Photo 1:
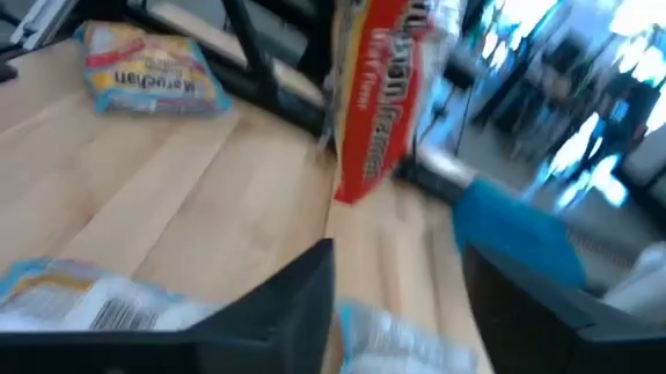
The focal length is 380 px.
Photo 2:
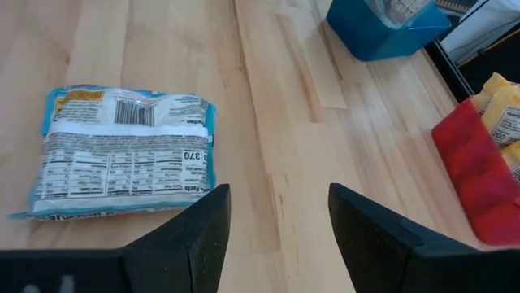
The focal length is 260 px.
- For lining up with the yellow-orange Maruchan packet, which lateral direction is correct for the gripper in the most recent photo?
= right
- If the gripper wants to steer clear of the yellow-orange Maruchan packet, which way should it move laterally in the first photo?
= right
